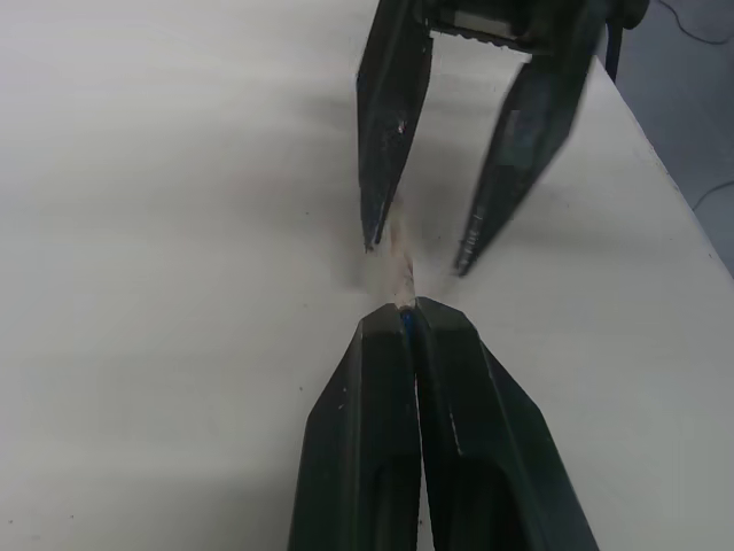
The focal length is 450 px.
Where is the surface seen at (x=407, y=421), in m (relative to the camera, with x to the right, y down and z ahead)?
(0.005, 0.020, 0.062)

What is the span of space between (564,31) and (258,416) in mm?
113

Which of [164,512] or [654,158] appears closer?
[164,512]

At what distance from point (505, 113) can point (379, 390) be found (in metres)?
0.076

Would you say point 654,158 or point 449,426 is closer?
point 449,426

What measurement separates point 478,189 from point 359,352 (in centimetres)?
5.5

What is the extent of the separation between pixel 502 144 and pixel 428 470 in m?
0.074

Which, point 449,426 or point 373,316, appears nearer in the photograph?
point 449,426

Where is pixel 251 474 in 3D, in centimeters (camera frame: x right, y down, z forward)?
(-2.4, 4.2, 9.4)

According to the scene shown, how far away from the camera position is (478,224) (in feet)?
0.347

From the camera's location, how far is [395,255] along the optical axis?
123 millimetres

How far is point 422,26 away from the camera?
0.380 ft

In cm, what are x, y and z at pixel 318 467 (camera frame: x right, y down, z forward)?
(-0.7, 2.6, 6.1)

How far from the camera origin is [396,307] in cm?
9.0

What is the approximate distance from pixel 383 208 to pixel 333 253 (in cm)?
1.9

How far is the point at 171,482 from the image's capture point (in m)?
0.093

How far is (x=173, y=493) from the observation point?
0.092m

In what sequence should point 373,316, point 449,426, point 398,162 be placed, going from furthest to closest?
point 398,162, point 373,316, point 449,426

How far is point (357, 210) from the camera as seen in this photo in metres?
0.131

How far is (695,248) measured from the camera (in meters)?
0.146

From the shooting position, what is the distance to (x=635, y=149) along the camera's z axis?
168 millimetres

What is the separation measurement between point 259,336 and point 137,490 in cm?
4.1

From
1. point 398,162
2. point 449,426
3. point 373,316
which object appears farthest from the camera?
point 398,162
